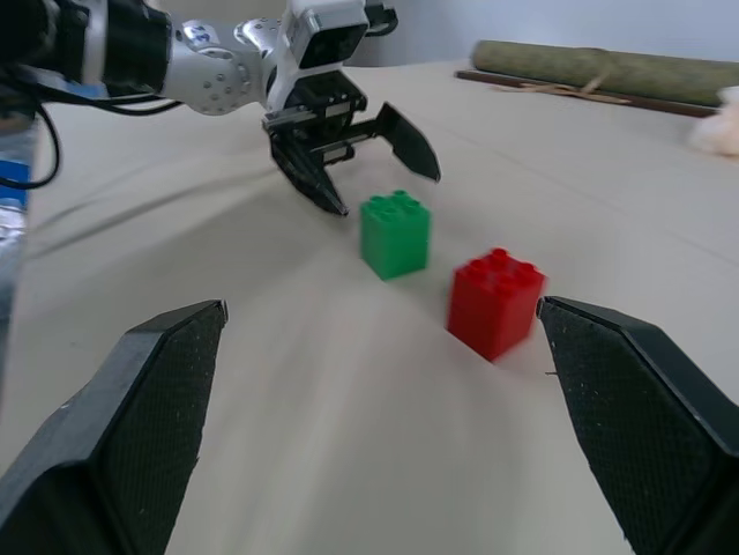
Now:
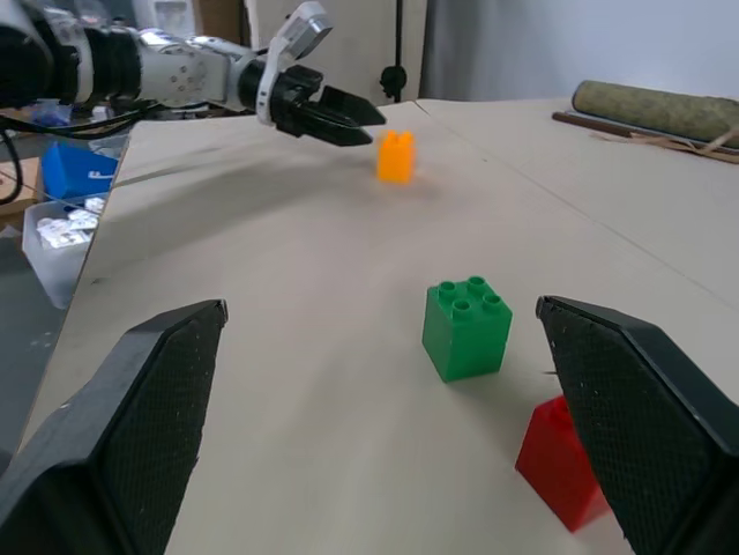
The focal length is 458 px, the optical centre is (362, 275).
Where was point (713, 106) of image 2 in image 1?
[586, 56]
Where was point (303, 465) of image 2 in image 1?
[273, 353]
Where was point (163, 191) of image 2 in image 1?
[91, 164]
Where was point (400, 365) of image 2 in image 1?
[344, 275]
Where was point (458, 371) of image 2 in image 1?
[394, 270]
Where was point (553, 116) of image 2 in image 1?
[456, 74]
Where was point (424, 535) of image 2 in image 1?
[380, 382]
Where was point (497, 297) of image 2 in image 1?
[417, 204]
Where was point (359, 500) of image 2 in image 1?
[325, 368]
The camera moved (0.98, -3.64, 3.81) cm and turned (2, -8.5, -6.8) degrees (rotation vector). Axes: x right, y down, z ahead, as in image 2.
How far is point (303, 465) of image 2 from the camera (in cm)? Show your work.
Same point in image 1: (273, 353)
Lens distortion: small
Without the rotation = (273, 353) rotated by (-2, 8.5, 6.8) degrees = (332, 361)
Parallax in y = 361 − 465 = -104 px
Pixels from centre = 361 − 275 = 86 px
Depth = (focal length × move down − pixels from centre × move ahead) / parallax = (458 × (-3.64) − 86 × 3.81) / (-104) = (-1667.12 − 327.66) / (-104) = -1994.78 / (-104) = 19.2 cm
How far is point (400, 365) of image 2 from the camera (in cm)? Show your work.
Same point in image 1: (344, 275)
Lens distortion: small
Without the rotation = (344, 275) rotated by (-2, 8.5, 6.8) degrees = (411, 293)
Parallax in y = 293 − 365 = -72 px
Pixels from centre = 293 − 275 = 18 px
Depth = (focal length × move down − pixels from centre × move ahead) / parallax = (458 × (-3.64) − 18 × 3.81) / (-72) = (-1667.12 − 68.58) / (-72) = -1735.7 / (-72) = 24.1 cm
